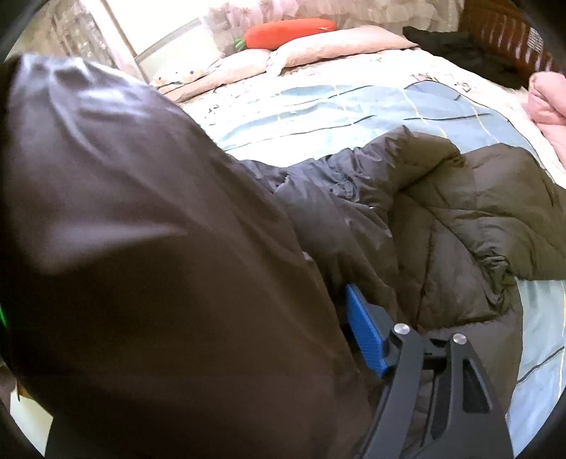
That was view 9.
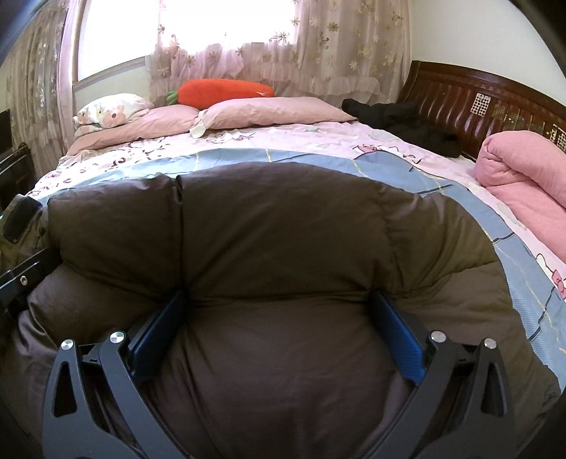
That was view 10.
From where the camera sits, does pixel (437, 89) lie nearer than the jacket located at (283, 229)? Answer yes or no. no
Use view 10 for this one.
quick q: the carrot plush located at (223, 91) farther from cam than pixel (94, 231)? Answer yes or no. yes
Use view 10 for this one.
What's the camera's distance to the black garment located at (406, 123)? ~0.681 metres
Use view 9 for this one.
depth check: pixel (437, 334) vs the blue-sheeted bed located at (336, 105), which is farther the blue-sheeted bed located at (336, 105)
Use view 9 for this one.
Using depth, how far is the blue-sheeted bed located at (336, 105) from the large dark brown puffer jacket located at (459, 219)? ~0.386 metres
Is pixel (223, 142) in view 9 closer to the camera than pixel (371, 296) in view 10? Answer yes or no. no
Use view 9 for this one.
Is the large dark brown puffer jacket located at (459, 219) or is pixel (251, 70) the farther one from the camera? pixel (251, 70)
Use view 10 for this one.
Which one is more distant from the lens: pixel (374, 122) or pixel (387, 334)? pixel (374, 122)
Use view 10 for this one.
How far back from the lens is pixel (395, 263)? ~0.111 metres
